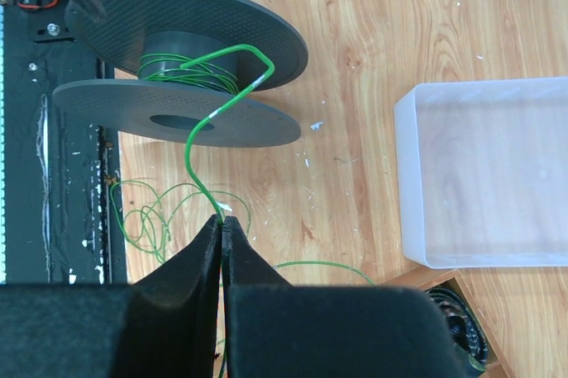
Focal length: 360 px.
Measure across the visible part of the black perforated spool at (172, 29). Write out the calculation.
Physical span ~ 18.2 cm
Edges: (66, 16), (306, 47)
Span in pixels = sqrt((306 - 66)**2 + (47 - 16)**2) = 242 px
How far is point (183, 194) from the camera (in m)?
0.401
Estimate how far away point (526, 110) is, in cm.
37.3
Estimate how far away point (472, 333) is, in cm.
31.2
